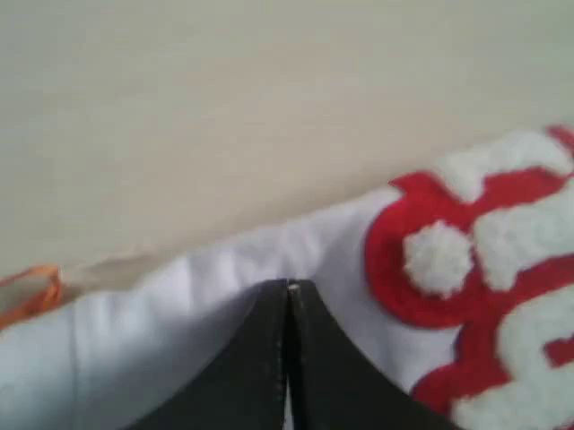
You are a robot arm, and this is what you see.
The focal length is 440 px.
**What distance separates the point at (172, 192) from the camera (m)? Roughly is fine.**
I'd say 0.16 metres.

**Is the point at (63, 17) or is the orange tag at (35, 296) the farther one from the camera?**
That's the point at (63, 17).

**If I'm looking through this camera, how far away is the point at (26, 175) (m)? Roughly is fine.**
Estimated at 0.16 metres.

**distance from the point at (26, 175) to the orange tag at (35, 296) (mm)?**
Looks like 44 millimetres.

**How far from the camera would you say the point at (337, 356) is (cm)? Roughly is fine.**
The camera is 8 centimetres from the point at (337, 356).

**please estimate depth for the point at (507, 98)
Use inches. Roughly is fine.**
8 inches, roughly.

